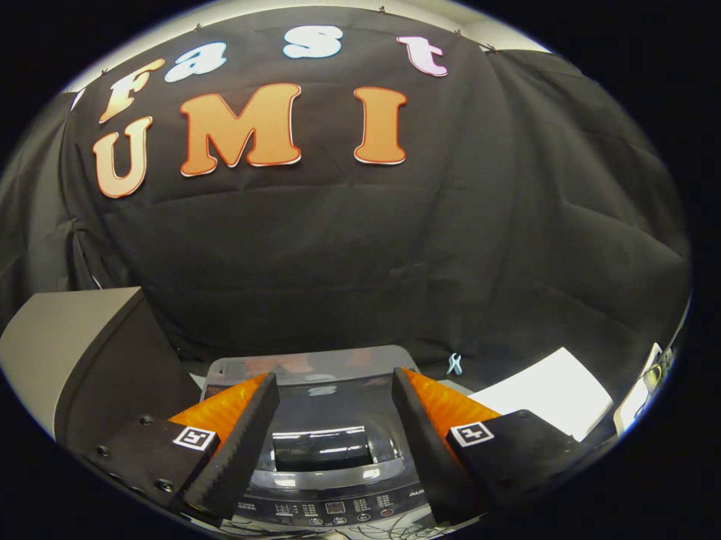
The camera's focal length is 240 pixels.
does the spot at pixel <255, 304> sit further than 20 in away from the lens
Yes.
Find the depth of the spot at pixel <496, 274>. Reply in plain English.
In camera coordinates, the spot at pixel <496, 274> has a depth of 37.7 in.
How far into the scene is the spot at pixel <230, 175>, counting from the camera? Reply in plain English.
The range from the camera to the spot at pixel <230, 175> is 24.0 in.
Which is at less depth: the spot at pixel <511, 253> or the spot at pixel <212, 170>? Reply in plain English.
Comparing how far the spot at pixel <511, 253> and the spot at pixel <212, 170> are from the camera, the nearer is the spot at pixel <212, 170>.
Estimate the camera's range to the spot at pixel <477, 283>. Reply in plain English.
Measured from the camera, the spot at pixel <477, 283> is 37.8 in away.
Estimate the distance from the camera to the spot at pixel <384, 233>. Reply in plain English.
From the viewpoint of this photo, the spot at pixel <384, 233> is 32.6 in away.
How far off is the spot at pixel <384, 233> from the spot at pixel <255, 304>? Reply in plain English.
The estimated distance from the spot at pixel <384, 233> to the spot at pixel <255, 304> is 22.0 in.
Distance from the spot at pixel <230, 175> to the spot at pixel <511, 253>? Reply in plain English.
The real-world distance between the spot at pixel <511, 253> and the spot at pixel <230, 175> is approximately 44.9 in.
